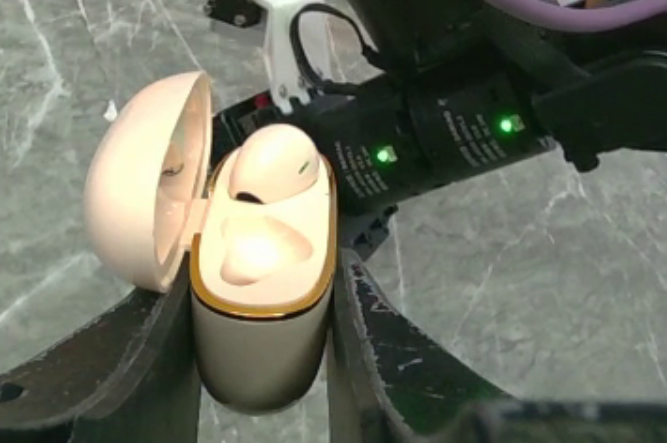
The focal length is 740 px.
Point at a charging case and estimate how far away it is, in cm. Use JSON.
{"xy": [156, 211], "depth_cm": 10.8}
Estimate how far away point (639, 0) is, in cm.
25.5
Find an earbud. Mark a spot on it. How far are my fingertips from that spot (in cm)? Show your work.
Where the fingertips would meet: pixel (272, 261), depth ≈ 14.9 cm
Earbud: pixel (277, 164), depth ≈ 13.0 cm
Forward = object depth − fingertip depth = 13.0 − 14.9 = -1.9 cm
Right of the fingertips ≈ 0.2 cm
Down from the fingertips ≈ -1.9 cm
Straight-line distance = √(forward² + right² + down²) = √((-1.9)² + 0.2² + (-1.9)²) = 2.7 cm
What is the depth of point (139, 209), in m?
0.105
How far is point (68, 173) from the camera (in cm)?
44.7
